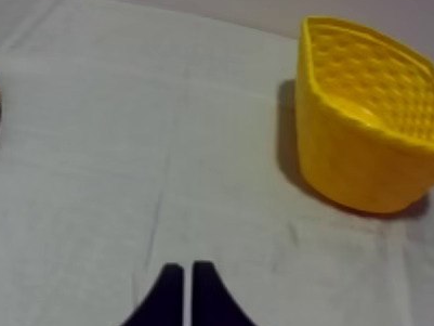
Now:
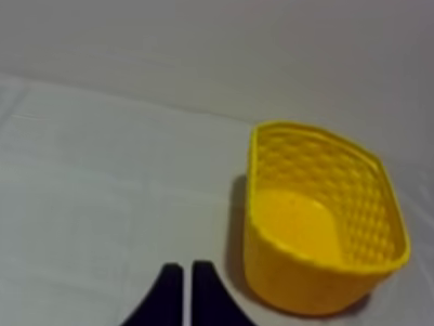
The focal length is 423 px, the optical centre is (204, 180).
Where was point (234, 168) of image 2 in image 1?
[280, 73]
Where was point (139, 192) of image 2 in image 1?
[181, 87]
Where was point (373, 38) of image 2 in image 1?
out of view
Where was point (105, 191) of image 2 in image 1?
[145, 84]
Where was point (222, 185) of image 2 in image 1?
[268, 87]
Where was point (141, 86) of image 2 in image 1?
out of view
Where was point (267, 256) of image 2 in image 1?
[330, 129]
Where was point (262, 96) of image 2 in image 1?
[304, 10]
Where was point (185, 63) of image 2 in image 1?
out of view
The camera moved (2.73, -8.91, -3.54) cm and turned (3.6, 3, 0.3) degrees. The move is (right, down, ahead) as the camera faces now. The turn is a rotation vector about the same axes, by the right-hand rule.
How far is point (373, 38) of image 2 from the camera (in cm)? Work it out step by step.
In image 1: out of view, so can't triangulate
Estimated depth ≈ 57.6 cm
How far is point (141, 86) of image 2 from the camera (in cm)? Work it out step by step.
In image 1: out of view, so can't triangulate
Estimated depth ≈ 63.7 cm
